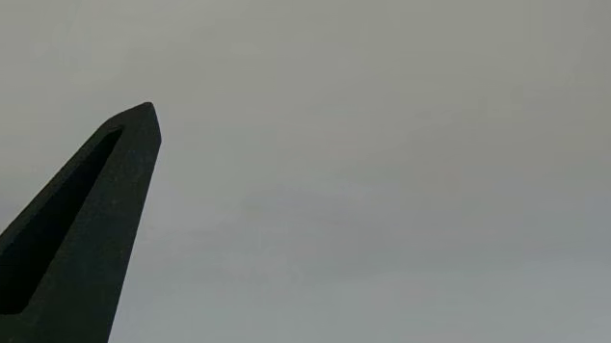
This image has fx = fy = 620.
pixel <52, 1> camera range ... 66.8cm
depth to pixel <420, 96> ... 52.6cm
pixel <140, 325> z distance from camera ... 37.7cm
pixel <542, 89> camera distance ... 52.9cm
